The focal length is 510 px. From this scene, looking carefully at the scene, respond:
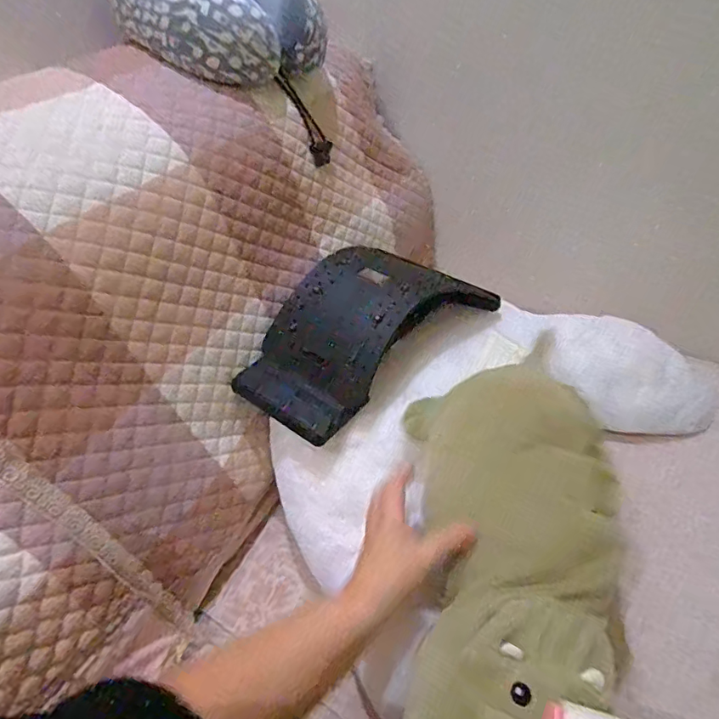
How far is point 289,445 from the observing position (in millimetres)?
680

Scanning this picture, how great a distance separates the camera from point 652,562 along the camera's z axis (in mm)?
684

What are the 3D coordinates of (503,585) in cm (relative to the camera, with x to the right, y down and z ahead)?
(13.8, 21.6, 48.8)

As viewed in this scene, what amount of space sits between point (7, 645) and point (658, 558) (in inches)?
29.53

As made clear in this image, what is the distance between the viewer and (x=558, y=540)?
514mm

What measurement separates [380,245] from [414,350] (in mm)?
282

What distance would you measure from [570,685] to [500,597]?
0.08 meters

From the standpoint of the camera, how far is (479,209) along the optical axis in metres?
1.32

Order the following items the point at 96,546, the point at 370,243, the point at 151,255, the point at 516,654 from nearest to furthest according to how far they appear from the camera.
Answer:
the point at 516,654
the point at 96,546
the point at 151,255
the point at 370,243

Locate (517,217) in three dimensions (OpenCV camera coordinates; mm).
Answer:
(395, -356, 1278)

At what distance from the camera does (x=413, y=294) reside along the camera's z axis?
67.9 cm

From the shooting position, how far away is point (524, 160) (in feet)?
4.05

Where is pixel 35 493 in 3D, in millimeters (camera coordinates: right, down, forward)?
(-313, 129, 493)

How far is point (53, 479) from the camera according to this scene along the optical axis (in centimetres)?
50.6

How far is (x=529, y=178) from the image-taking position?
1255mm

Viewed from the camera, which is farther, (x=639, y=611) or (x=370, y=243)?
(x=370, y=243)

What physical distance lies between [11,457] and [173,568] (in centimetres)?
23.8

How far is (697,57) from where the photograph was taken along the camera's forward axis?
3.166 ft

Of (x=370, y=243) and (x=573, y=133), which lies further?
(x=573, y=133)

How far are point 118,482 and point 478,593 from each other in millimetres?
393

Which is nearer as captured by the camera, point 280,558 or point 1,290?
point 1,290

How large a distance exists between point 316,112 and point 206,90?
188 millimetres

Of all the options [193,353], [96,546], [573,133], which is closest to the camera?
[96,546]
